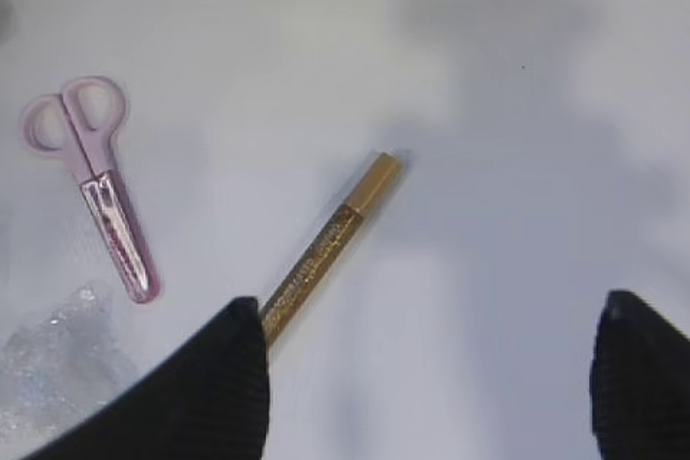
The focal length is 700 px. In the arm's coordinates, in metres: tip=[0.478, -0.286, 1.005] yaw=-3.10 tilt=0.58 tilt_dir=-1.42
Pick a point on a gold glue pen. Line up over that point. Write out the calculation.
Gold glue pen: pixel (374, 186)
Spot straight below the gripper: (451, 286)
Gap right in the image ~ -0.036 m
Gap up in the image ~ 0.049 m
Image right, in the arm's axes = (cos(yaw), sin(yaw)) = (cos(-3.10), sin(-3.10)) = (-0.999, -0.042)
Image up, in the arm's axes = (-sin(yaw), cos(yaw)) = (0.042, -0.999)
Move = gap right * image right + gap up * image up = -0.036 * (-0.999, -0.042) + 0.049 * (0.042, -0.999) = (0.038, -0.047) m
Target = tip + move = (0.478, -0.286) + (0.038, -0.047) = (0.516, -0.333) m
Distance to move = sqrt(0.038**2 + (-0.047)**2) = 0.060 m
Lined up before the move (within 0.02 m)? 0.060 >= 0.02, so no
